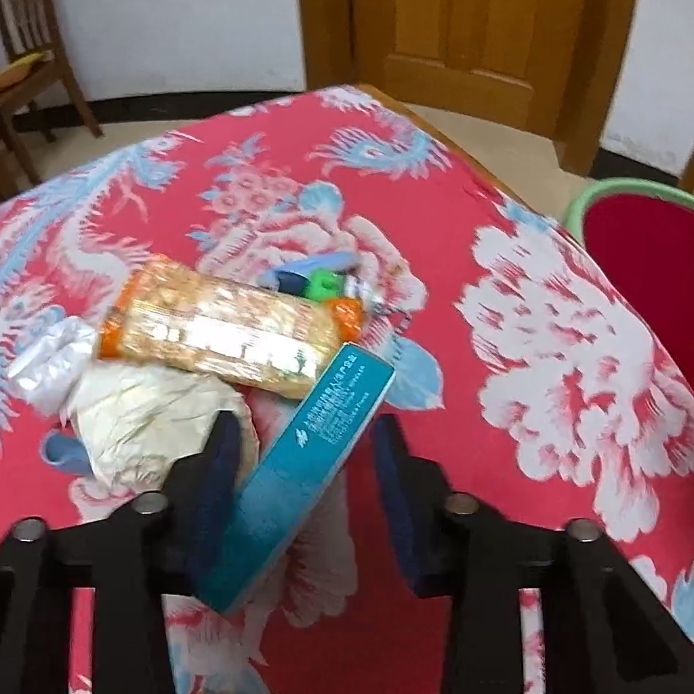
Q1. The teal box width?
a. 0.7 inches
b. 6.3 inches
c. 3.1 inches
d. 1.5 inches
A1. a

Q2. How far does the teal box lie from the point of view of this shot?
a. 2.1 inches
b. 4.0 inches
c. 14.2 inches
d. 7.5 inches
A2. b

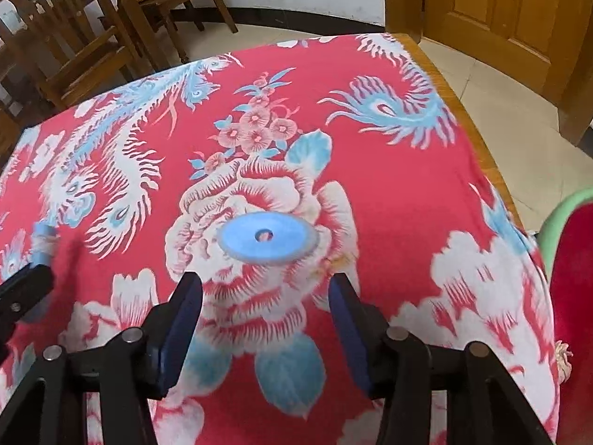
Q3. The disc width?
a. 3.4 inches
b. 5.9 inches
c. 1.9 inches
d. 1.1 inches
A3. d

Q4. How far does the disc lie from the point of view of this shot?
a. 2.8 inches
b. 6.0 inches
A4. b

